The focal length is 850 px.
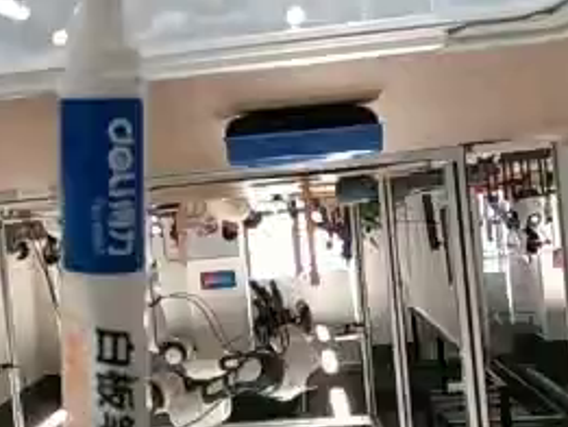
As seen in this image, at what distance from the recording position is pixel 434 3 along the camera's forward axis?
0.249m

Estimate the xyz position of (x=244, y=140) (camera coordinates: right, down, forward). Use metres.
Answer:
(-0.029, -0.051, 0.601)

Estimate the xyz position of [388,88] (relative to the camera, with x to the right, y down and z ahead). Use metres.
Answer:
(0.061, -0.076, 0.527)

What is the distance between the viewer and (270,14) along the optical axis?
0.240m

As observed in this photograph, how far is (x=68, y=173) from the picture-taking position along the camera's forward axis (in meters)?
0.130

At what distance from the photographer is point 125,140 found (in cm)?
13.1

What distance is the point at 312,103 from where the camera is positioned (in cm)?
58.1

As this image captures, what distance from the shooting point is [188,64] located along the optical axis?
293 mm

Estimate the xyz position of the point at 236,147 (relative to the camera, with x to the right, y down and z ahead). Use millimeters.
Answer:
(-36, -47, 607)

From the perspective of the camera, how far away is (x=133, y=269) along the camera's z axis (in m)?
0.133

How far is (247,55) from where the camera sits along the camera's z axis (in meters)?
0.289

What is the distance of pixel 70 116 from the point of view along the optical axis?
128mm
